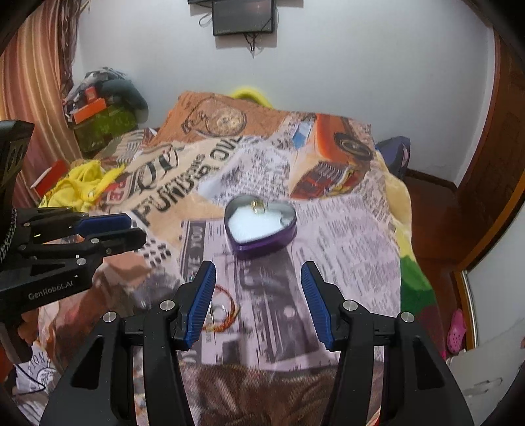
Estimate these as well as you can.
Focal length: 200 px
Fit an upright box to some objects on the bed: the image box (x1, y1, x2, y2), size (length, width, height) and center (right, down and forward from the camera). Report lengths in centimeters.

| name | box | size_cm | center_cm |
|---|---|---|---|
| purple heart-shaped box | [224, 195, 297, 259] | [10.1, 9.5, 1.9] | [-0.3, 0.8, 27.6] |

